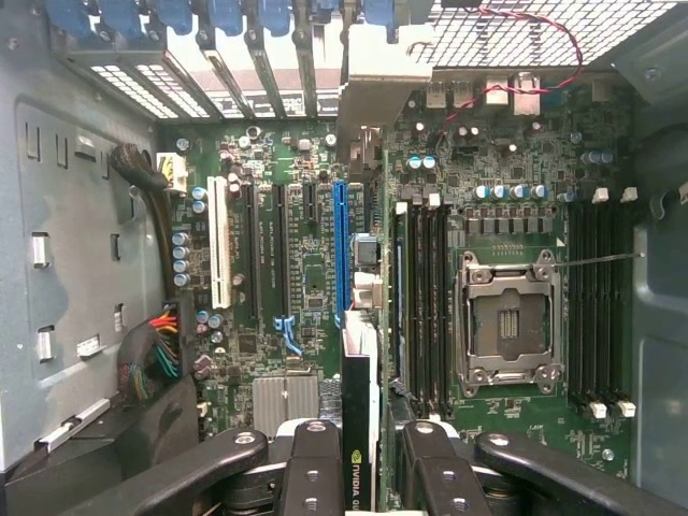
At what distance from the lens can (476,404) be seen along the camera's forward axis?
0.984ft

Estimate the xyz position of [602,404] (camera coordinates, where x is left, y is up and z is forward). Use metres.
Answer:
(-0.178, -0.097, 0.287)

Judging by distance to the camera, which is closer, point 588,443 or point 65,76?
point 65,76

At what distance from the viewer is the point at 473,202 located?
0.958 feet

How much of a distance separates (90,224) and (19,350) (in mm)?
72

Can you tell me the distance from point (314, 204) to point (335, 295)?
0.063 m

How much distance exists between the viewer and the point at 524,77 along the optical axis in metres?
0.261

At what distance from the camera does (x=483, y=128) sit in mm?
287

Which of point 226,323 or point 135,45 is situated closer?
point 135,45

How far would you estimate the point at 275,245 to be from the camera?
0.288 meters

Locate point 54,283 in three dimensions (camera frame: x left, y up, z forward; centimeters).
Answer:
(12.2, -0.9, 17.7)

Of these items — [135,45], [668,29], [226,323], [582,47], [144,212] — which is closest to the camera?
[135,45]

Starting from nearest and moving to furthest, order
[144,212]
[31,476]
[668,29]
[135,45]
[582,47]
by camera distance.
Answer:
[31,476], [135,45], [668,29], [582,47], [144,212]

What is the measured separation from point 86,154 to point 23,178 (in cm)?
4.7

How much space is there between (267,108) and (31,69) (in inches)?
4.98

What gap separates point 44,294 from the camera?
171mm

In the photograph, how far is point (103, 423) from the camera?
7.53 inches

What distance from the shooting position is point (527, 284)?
29.3 centimetres

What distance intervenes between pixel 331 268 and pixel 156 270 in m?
0.116

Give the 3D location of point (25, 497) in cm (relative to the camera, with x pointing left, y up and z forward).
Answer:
(11.3, -8.3, 14.8)

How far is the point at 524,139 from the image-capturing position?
292 mm

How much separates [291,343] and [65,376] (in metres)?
0.137

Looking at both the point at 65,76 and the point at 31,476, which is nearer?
the point at 31,476
